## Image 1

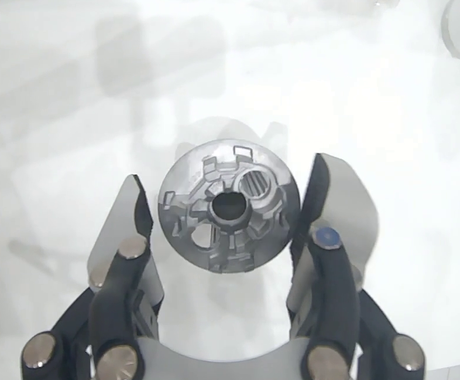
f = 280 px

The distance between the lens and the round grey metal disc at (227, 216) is 11.0 centimeters.
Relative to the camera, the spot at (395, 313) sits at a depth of 19.8 centimeters.
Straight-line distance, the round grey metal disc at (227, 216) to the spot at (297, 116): 8.0 centimeters.
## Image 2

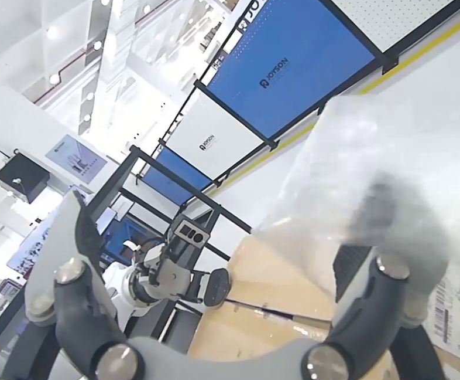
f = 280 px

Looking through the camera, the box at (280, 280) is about 34.4 centimeters away.
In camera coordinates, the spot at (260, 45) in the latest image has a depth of 225.6 centimeters.
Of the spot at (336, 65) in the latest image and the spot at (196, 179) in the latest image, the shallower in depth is the spot at (336, 65) in the latest image.
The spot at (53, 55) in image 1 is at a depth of 14.9 centimeters.
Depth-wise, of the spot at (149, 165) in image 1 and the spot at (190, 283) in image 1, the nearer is the spot at (149, 165) in image 1.
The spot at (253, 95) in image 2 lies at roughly 273.4 centimeters from the camera.
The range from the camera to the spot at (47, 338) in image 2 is 7.4 centimeters.
